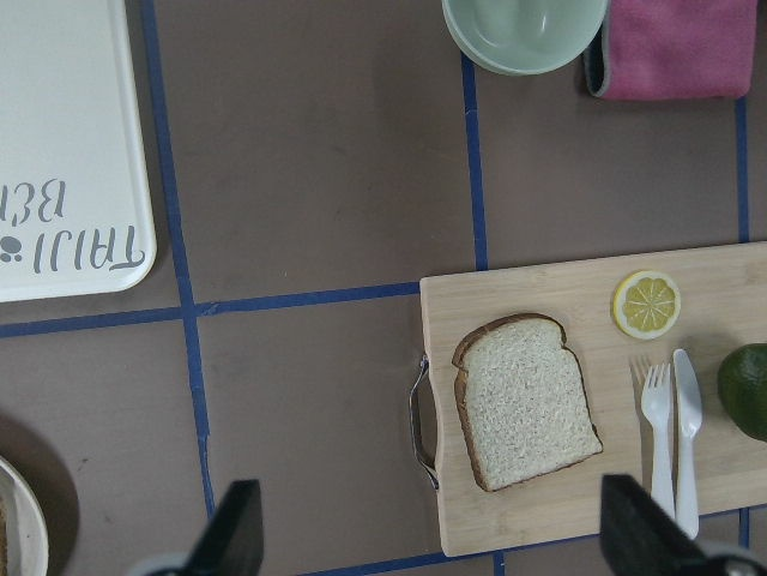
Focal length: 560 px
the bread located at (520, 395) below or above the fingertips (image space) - above
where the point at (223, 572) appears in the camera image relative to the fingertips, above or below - below
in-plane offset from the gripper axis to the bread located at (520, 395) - right by 9.8 centimeters, then down by 6.4 centimeters
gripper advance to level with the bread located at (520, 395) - 29.6 centimeters
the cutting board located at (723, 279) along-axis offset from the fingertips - 31.9 centimeters
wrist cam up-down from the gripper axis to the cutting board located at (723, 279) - up by 3.1 centimeters
